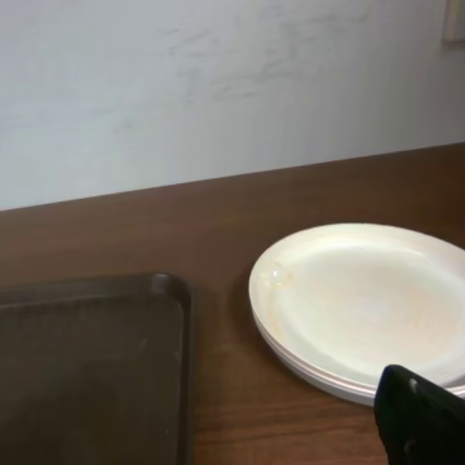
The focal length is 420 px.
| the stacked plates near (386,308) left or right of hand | right |
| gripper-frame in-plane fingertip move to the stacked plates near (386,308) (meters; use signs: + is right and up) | [0.165, -0.120] |
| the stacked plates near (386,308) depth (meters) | 0.327 |
